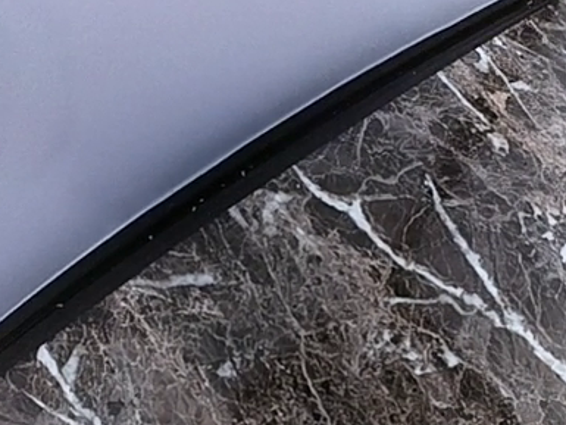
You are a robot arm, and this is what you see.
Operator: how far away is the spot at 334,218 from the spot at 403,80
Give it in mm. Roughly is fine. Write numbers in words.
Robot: one hundred fifteen millimetres
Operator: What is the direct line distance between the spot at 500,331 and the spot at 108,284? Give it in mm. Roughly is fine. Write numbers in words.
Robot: one hundred ninety-eight millimetres
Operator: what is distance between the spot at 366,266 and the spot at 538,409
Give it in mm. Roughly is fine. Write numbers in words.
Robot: one hundred thirteen millimetres
